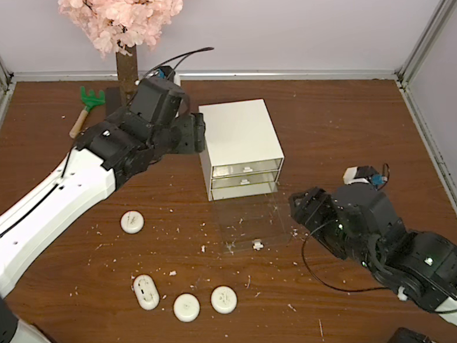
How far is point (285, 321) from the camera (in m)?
0.815
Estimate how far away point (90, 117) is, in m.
1.149
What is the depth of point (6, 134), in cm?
111.9
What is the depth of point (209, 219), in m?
0.955
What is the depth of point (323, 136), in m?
1.107
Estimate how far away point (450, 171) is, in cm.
107.9
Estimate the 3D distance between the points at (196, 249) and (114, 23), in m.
0.501
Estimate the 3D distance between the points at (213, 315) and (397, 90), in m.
0.815
